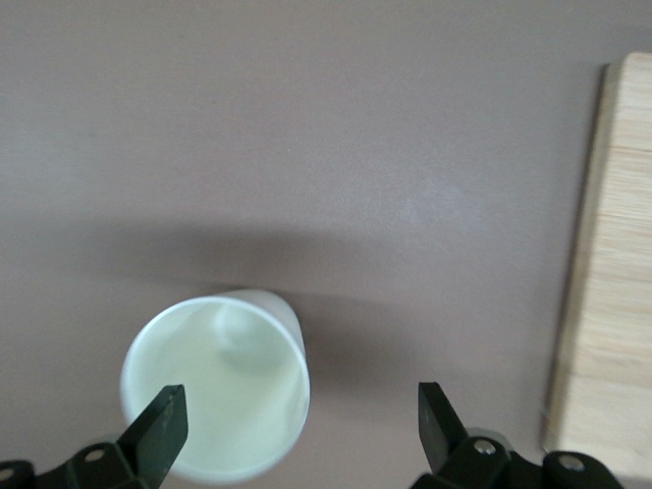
Need the left-right offset of the white cup wrt the fingertips. I need it in cm. No need to be exact. left: 5
How far is the white cup from where the picture was taken, in cm? No need to be exact. Leave out the unit. 24
